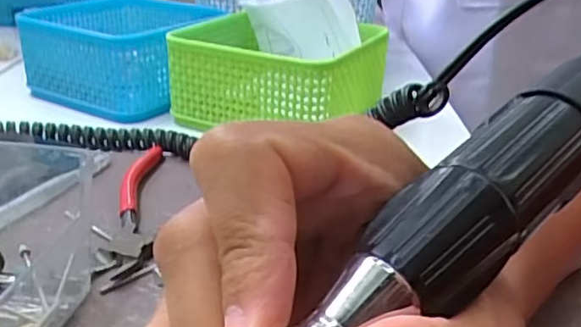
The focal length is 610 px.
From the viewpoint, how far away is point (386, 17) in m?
0.719

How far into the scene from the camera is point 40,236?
0.288 m

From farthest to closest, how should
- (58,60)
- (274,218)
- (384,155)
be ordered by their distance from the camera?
(58,60)
(384,155)
(274,218)

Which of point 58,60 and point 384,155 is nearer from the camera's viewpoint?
point 384,155

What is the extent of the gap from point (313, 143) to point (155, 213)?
0.684ft

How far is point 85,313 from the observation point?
9.74 inches

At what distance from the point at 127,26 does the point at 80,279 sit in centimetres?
36.8

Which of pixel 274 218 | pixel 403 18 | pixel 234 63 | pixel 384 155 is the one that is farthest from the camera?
pixel 403 18

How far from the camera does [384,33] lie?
1.507 ft

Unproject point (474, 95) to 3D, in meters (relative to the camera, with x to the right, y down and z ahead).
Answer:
(0.190, -0.070, 0.635)

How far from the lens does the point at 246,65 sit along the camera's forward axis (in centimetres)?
40.0

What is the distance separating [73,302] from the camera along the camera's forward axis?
24.4 cm

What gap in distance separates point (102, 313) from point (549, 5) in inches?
22.42

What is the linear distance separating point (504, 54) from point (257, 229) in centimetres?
57.5

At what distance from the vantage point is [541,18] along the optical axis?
0.643 metres

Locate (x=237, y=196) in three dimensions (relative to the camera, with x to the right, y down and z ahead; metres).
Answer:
(-0.010, 0.006, 0.121)

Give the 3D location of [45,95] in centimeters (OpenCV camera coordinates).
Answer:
(-19.3, -5.4, 48.1)

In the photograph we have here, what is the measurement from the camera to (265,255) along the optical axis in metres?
0.116

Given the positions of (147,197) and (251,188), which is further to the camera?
(147,197)

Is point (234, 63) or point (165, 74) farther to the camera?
point (165, 74)

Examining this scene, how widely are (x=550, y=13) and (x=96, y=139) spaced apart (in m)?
0.490

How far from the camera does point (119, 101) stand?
44.3cm

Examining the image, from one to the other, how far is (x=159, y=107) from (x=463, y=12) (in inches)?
13.17
